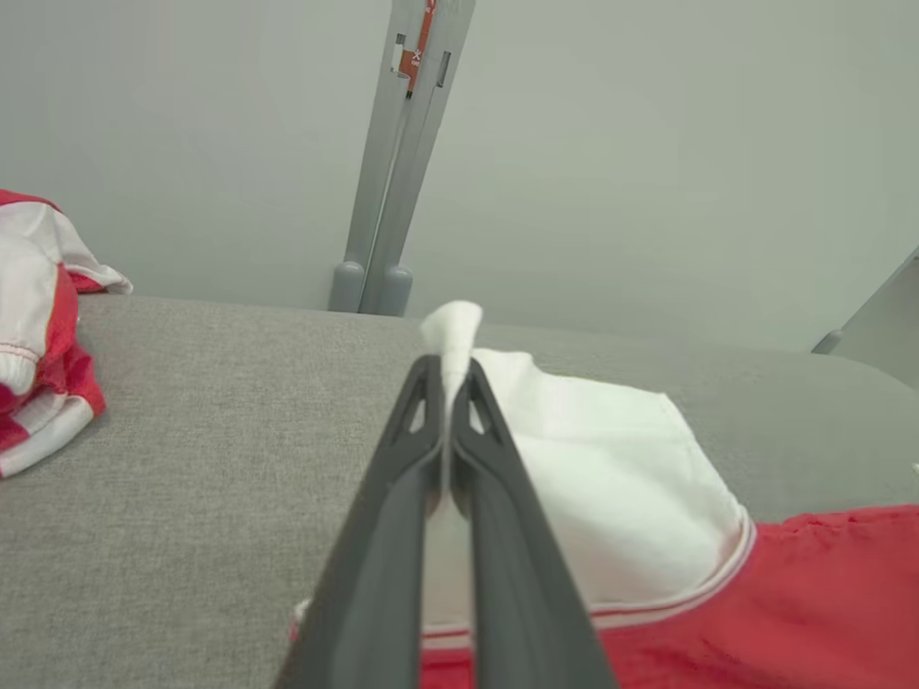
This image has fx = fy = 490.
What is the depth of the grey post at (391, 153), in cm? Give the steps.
Physical span ≈ 7.3 cm
Edge pixels: (364, 147), (427, 161)
Span in pixels = √((427 − 364)² + (161 − 147)²) = 65 px
Depth = focal length × physical span / span in pixels = 490 × 7.3 / 65 = 55.0 cm
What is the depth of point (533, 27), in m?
0.50
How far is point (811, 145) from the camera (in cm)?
66.9
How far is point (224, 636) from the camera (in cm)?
16.4
